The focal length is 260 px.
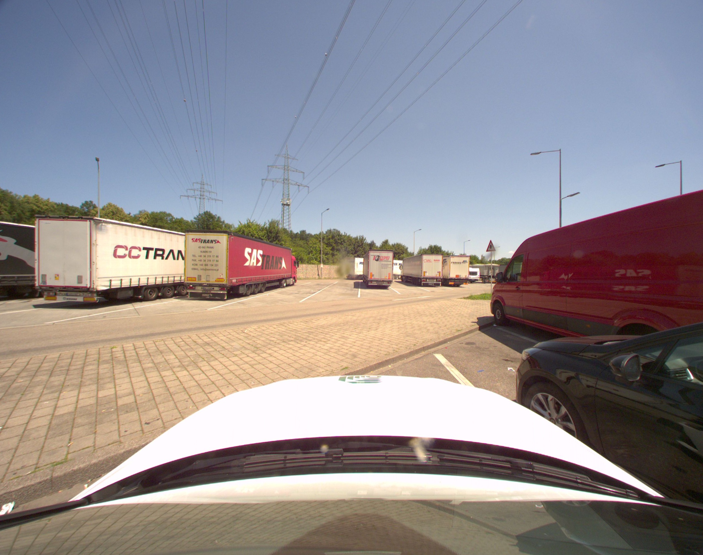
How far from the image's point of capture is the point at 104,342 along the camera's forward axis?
6.01 m

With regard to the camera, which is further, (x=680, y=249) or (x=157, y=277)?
(x=157, y=277)

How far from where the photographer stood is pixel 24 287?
47.0 ft

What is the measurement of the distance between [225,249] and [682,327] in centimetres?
1636

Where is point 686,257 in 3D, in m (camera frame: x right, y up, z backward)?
(3.99, 0.22, -3.18)

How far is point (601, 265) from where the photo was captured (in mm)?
4366

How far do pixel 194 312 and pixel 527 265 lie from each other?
40.8 ft

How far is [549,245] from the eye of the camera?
5808 millimetres

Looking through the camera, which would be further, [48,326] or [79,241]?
[79,241]

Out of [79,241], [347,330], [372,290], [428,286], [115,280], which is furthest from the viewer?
[428,286]

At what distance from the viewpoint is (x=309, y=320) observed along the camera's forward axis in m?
7.97

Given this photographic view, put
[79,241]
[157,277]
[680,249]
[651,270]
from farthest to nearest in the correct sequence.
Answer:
[157,277]
[79,241]
[651,270]
[680,249]

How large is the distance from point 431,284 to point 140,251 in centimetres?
2758

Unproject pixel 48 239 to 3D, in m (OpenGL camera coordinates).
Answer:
(-13.38, 1.56, -11.44)

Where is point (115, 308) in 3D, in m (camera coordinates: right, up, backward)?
(-11.19, -1.48, -12.21)

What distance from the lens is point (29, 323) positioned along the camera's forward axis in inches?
344

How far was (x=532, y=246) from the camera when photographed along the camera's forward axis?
254 inches

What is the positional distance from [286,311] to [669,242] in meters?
10.6

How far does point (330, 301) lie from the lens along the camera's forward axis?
15.7m

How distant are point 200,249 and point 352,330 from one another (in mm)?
12387

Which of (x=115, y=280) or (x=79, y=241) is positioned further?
(x=115, y=280)

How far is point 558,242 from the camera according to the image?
5.49 meters

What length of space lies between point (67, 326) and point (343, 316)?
28.3ft
